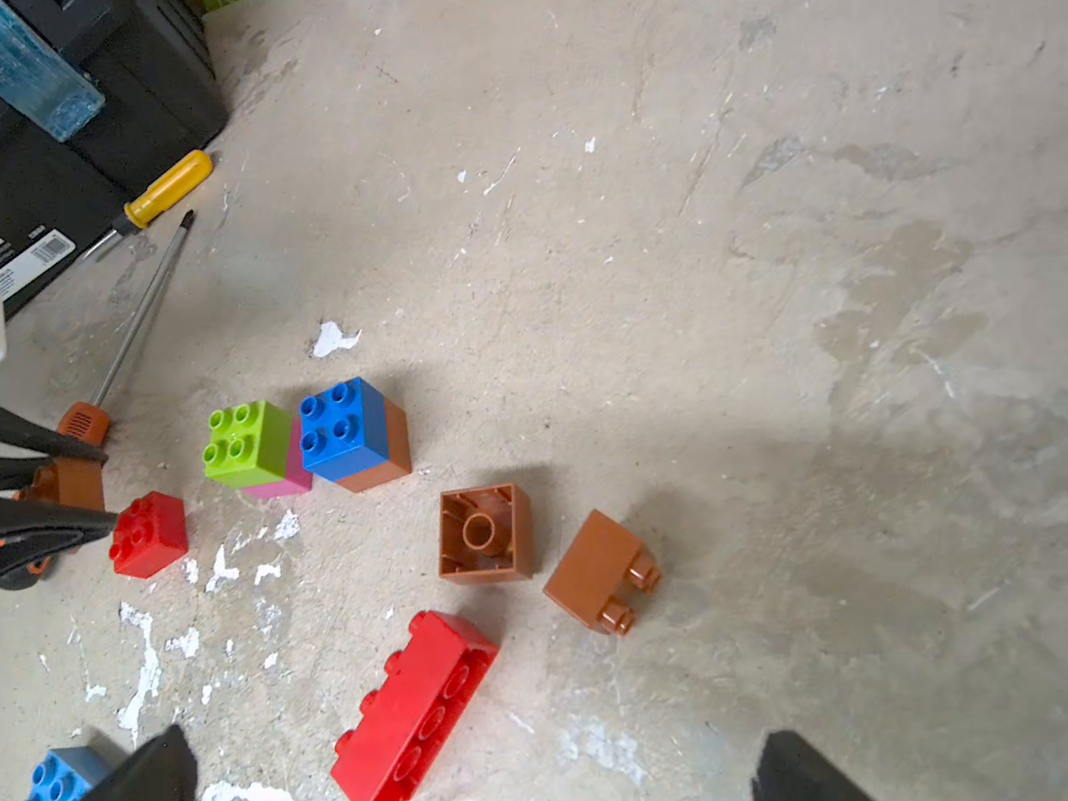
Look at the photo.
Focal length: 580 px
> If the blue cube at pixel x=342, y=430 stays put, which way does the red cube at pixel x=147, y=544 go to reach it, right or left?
right
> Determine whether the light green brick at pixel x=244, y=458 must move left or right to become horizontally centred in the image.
right
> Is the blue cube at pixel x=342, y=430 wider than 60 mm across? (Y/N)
N.
